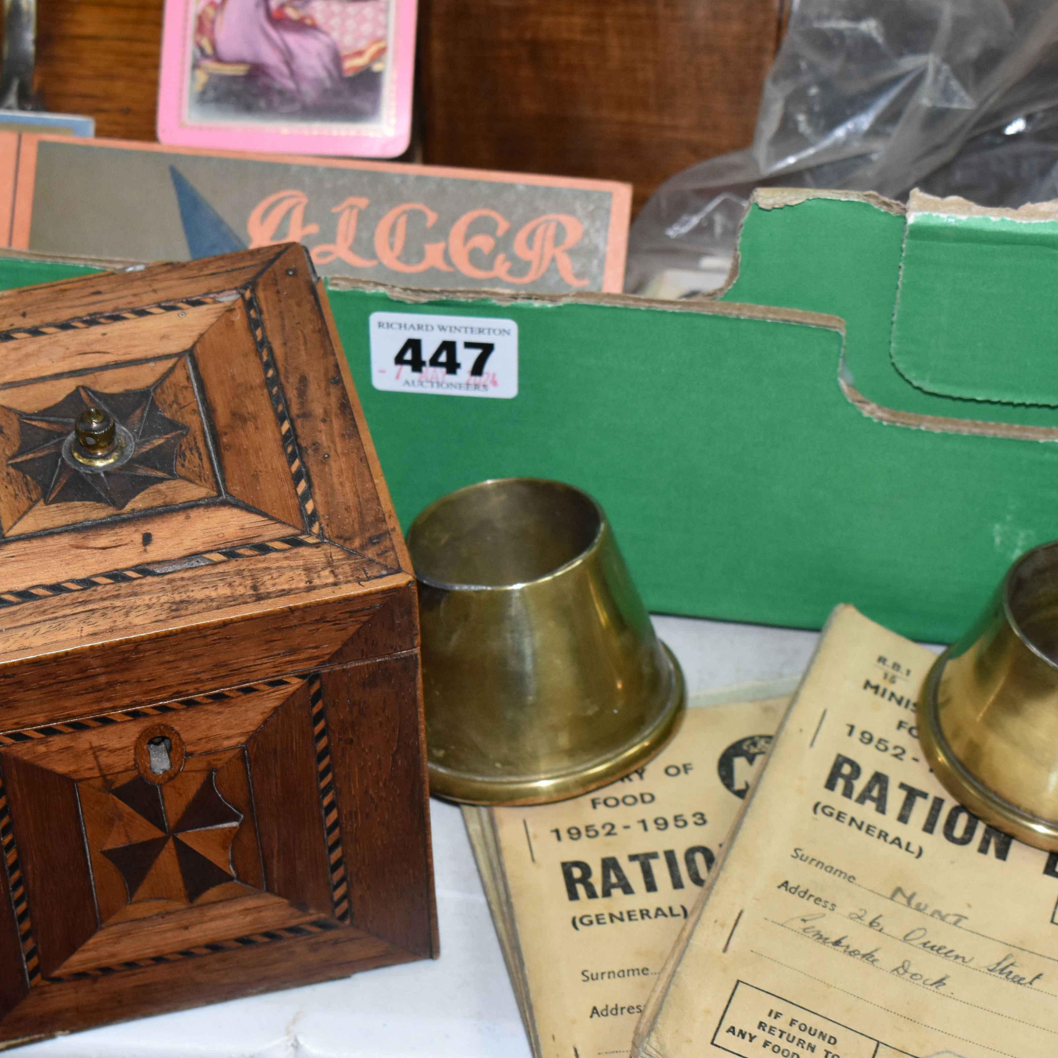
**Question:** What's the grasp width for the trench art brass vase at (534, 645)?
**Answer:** approx. 0.050 meters

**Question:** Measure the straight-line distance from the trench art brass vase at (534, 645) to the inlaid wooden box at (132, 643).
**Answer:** approx. 0.108 meters

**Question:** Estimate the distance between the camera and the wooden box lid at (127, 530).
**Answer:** approx. 0.535 meters

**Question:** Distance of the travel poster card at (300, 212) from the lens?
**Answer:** approx. 0.652 meters

